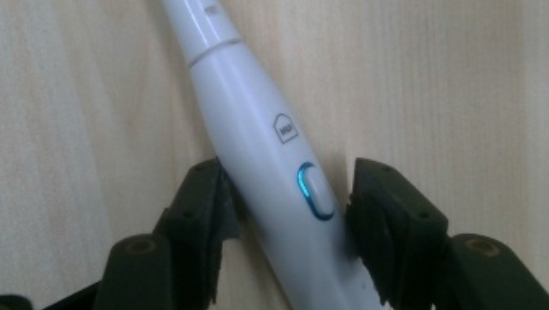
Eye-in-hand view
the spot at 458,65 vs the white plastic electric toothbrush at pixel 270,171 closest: the white plastic electric toothbrush at pixel 270,171
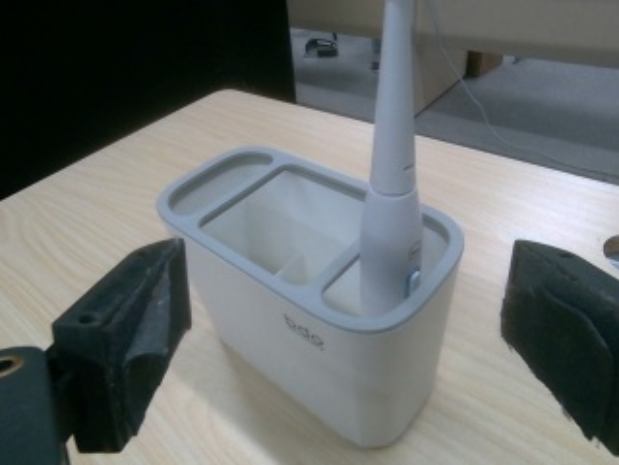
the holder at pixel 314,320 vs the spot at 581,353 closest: the spot at 581,353
